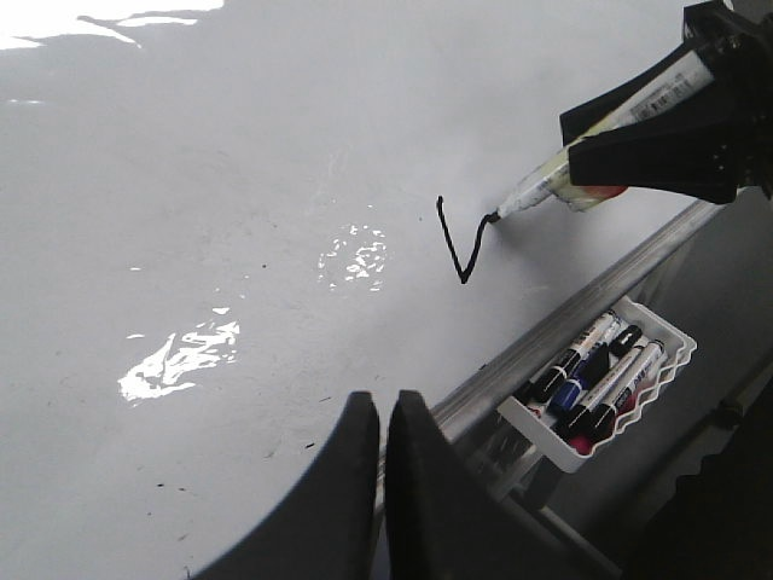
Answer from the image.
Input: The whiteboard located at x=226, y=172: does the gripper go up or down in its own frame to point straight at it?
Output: Up.
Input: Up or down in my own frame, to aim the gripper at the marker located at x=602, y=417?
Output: Down.
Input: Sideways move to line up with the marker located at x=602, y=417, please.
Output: 181 mm right.
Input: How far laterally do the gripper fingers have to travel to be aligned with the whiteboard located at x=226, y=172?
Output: 59 mm left.
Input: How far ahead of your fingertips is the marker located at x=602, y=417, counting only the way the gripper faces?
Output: 318 mm.
